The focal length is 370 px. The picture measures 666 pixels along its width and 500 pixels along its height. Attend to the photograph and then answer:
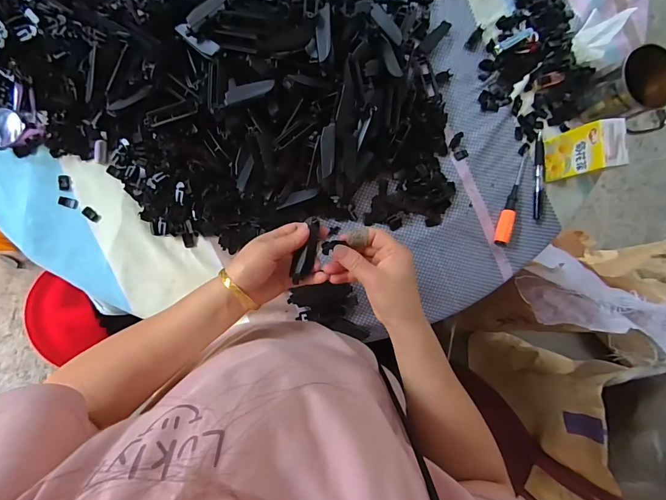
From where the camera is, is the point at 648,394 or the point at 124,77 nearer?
the point at 124,77

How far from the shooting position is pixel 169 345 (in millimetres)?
357

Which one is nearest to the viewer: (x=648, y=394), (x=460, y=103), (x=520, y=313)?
(x=460, y=103)

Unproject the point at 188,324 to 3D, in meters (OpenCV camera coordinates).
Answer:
(-0.146, 0.075, 0.364)

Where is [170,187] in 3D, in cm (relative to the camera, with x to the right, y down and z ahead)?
(-21.8, -8.4, 48.5)

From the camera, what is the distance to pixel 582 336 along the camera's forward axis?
1.466 meters

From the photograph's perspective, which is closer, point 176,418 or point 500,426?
point 176,418

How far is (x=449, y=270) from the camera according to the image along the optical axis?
0.587 m

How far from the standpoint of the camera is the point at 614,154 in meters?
0.508

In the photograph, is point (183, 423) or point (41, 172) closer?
point (183, 423)

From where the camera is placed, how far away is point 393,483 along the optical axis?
241mm

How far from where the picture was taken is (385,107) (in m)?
0.520

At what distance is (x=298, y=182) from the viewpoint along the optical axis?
51.0 centimetres

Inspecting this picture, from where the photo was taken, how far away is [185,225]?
0.509m

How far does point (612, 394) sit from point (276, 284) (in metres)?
1.227

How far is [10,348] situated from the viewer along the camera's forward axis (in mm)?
1243

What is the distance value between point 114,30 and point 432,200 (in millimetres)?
485

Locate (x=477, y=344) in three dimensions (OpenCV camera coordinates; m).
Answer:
(0.552, 0.363, 1.436)

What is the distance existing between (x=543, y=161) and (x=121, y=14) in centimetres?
64.5

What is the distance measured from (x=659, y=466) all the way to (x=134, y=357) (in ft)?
4.212

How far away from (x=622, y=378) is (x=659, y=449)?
1.150 ft

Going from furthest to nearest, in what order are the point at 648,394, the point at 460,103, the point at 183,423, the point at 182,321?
1. the point at 648,394
2. the point at 460,103
3. the point at 182,321
4. the point at 183,423

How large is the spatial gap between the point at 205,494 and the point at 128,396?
0.185 meters
